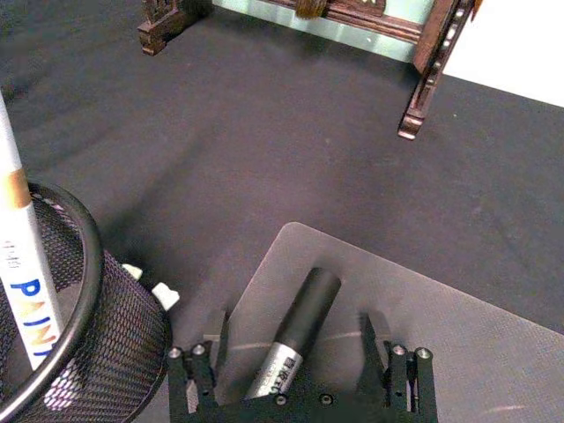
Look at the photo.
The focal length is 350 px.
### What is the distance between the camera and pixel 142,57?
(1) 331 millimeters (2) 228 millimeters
1

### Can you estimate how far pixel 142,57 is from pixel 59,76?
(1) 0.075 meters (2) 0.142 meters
1

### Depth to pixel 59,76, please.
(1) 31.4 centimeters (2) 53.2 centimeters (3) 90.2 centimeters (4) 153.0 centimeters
1

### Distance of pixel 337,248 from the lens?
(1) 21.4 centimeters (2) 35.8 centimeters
1

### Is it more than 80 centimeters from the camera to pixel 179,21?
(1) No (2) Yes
1

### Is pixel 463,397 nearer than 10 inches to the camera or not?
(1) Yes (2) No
1

